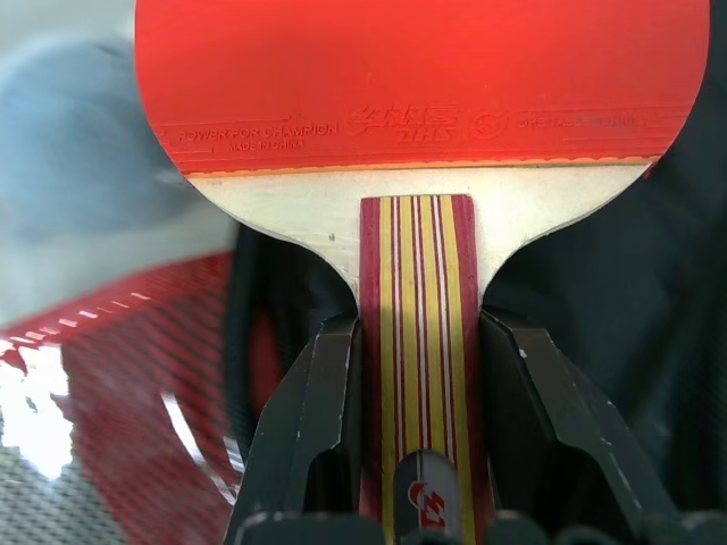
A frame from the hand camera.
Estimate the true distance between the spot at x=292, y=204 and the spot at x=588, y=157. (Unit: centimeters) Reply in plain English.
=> Roughly 6.9 cm in a straight line.
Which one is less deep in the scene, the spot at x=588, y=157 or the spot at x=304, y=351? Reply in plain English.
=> It's the spot at x=304, y=351.
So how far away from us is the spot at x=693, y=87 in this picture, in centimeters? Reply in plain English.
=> The spot at x=693, y=87 sits about 10.2 cm away.
